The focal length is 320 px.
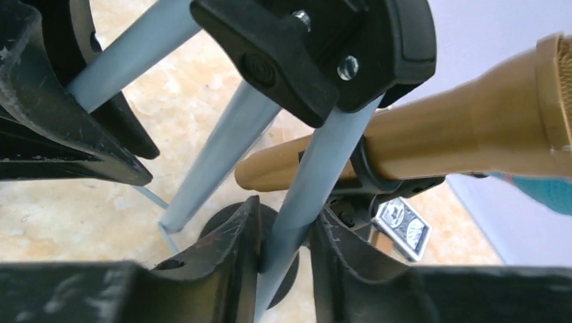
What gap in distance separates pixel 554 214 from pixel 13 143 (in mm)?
642

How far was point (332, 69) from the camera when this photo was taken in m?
0.09

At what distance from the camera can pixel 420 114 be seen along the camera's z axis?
12.7 cm

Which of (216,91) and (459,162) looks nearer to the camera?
(459,162)

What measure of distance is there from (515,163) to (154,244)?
293 millimetres

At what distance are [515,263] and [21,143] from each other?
0.69 meters

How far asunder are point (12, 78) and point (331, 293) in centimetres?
9.0

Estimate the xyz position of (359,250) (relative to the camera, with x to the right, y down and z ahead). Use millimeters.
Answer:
(20, 24, 85)

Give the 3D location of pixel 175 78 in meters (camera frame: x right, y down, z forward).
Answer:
(-0.132, -0.100, 0.383)

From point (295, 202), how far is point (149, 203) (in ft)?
0.80

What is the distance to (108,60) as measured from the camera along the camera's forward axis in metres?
0.11

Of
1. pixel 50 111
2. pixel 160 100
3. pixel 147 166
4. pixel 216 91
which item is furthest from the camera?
pixel 216 91

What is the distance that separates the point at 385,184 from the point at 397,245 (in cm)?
31.1

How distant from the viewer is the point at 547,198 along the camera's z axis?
16.3 centimetres

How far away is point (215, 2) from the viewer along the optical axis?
0.226ft

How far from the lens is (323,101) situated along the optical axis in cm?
8.0

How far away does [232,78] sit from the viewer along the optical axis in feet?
1.39

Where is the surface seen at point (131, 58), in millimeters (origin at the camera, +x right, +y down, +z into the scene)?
(-49, -33, 101)

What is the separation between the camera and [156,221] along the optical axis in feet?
1.02

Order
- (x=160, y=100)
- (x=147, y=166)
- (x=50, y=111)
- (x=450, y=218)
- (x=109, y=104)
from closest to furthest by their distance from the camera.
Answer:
(x=50, y=111) < (x=109, y=104) < (x=147, y=166) < (x=160, y=100) < (x=450, y=218)

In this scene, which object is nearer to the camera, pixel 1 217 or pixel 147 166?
pixel 1 217

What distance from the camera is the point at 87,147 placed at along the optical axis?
0.424ft

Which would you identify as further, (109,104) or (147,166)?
(147,166)
